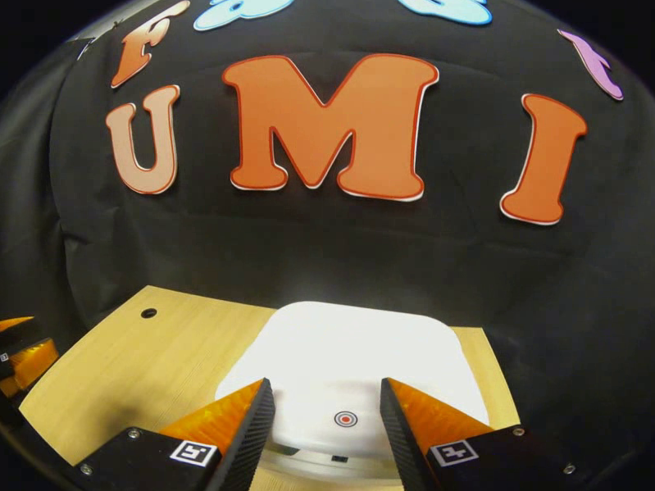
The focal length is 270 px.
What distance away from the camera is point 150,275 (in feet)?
2.397

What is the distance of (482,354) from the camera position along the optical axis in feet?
1.755

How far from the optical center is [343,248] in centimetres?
52.2

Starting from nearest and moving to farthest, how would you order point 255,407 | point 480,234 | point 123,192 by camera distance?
1. point 255,407
2. point 480,234
3. point 123,192

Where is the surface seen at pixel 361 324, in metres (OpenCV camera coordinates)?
(0.034, 0.089, 0.250)

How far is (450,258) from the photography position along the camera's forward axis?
1.584 feet

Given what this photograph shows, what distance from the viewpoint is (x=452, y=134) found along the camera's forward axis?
35.3 cm

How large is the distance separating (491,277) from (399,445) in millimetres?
521

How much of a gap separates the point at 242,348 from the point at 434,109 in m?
0.674

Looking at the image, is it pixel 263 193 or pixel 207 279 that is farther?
pixel 207 279

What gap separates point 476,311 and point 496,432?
1.918 feet

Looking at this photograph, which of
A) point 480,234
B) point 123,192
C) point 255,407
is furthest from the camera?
point 123,192

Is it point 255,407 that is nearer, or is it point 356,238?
point 255,407

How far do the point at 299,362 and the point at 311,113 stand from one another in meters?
0.395

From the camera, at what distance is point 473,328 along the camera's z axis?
24.47 inches

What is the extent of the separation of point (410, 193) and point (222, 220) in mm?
388

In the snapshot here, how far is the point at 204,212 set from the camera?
0.535 m

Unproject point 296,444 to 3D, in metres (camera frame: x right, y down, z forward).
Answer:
(-0.019, 0.137, 0.115)

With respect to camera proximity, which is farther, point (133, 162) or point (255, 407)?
point (133, 162)

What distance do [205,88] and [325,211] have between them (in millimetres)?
371

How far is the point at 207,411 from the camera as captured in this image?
0.089 m

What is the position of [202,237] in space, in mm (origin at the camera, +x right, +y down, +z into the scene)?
(-298, -28, 581)

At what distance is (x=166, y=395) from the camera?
0.386 m
